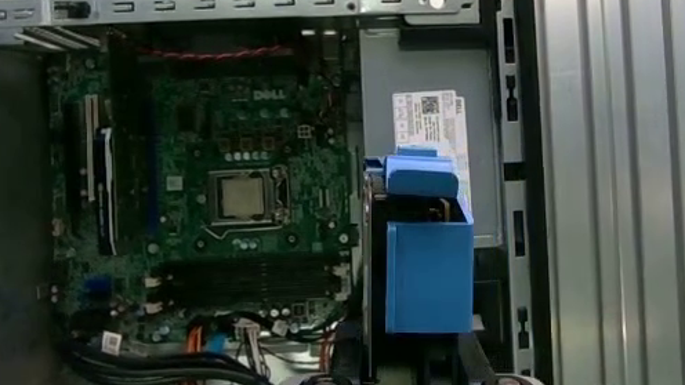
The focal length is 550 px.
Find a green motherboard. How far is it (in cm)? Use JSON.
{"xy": [203, 171], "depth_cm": 45.0}
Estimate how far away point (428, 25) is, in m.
0.31
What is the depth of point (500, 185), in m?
0.32
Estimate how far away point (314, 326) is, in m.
0.45
